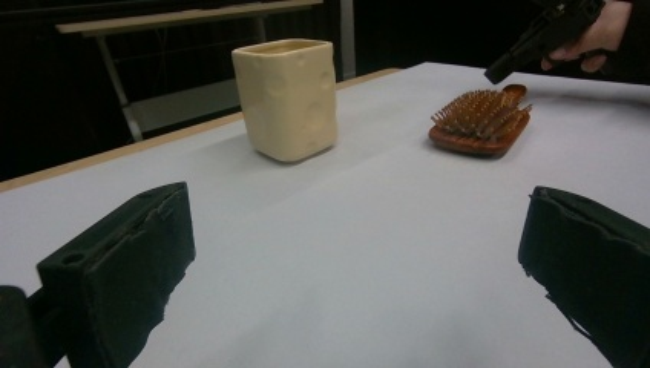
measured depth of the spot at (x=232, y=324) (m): 0.19
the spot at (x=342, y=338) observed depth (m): 0.17
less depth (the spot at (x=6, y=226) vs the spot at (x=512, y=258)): spot at (x=512, y=258)
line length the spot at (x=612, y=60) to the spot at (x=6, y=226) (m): 0.66
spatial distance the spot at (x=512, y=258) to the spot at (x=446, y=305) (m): 0.06
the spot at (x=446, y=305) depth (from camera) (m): 0.19
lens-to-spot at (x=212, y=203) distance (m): 0.30
